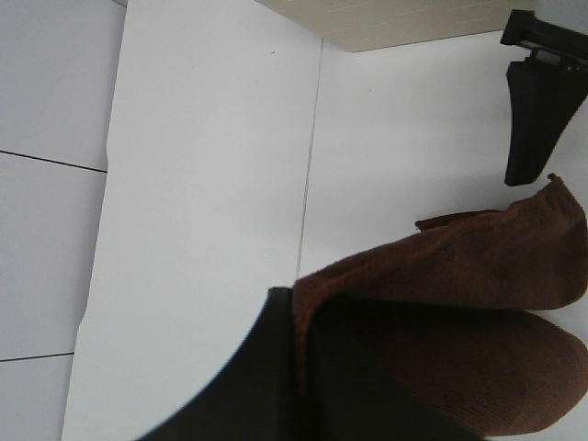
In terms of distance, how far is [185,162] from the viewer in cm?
80.9

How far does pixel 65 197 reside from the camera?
0.955 metres

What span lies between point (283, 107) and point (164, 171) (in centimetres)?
30.0

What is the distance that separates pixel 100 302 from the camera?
93.9cm

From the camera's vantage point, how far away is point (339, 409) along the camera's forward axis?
0.066m

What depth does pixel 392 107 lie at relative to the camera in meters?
0.545

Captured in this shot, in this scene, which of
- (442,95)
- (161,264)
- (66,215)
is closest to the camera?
(442,95)

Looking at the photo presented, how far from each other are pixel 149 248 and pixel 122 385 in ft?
0.840

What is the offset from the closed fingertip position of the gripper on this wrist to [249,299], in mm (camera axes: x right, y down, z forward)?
(-63, 112, 542)

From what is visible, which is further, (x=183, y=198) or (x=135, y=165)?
(x=135, y=165)

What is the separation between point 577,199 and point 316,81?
1.162 ft

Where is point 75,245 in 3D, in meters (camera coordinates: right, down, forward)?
(-0.464, 0.097, 0.979)

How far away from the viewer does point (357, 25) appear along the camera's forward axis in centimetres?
50.3

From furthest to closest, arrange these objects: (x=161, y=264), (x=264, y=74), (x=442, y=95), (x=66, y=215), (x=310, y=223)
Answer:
(x=66, y=215) > (x=161, y=264) > (x=264, y=74) > (x=310, y=223) > (x=442, y=95)

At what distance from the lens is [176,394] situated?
74.0 cm

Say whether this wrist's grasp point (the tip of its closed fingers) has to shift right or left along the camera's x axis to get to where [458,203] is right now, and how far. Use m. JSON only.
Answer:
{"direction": "right", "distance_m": 0.175}

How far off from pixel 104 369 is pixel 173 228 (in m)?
0.334

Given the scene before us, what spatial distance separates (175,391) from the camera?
745 millimetres

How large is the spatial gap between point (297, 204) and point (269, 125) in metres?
0.136

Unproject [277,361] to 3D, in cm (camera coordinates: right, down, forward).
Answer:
(-0.3, 2.9, 8.2)

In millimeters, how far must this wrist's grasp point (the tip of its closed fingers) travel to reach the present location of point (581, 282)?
359

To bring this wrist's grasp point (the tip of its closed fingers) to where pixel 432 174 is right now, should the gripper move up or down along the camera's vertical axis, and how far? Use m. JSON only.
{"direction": "up", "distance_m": 0.061}

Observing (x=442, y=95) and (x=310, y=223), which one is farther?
(x=310, y=223)

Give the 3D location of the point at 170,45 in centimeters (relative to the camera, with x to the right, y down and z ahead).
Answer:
(-23.7, -30.2, 88.9)

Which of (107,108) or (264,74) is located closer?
(264,74)

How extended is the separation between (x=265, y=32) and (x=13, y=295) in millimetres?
695

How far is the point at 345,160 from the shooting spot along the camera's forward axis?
1.906 ft
